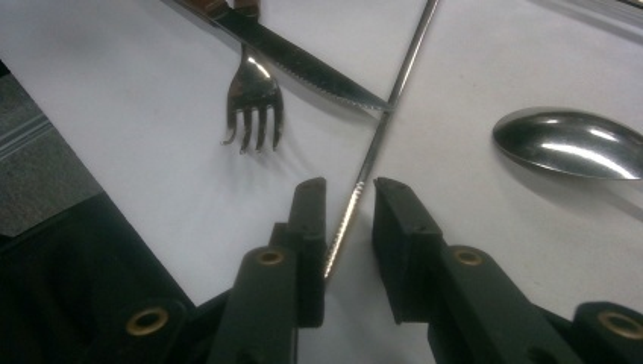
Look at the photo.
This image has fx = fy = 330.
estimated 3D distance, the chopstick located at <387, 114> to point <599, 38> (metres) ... 0.119
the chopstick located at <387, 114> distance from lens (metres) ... 0.140
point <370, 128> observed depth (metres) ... 0.137
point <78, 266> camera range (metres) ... 0.201
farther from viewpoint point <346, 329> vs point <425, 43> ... point <425, 43>
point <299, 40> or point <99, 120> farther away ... point <299, 40>
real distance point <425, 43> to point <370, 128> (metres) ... 0.062
